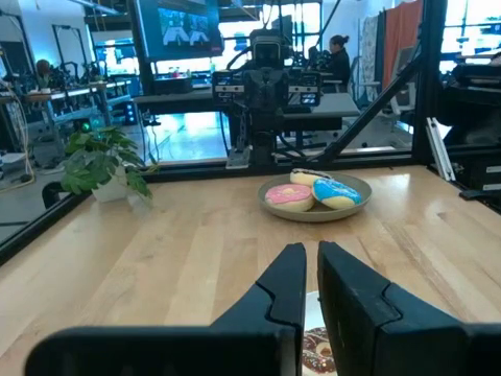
Compared with the jaws, is the grey plate at (320, 214) on the left or the right? -> Right.
Is the gripper going to be short of the grey plate at (320, 214) even after moving 10 inches in the direction it points? (yes/no) -> Yes.
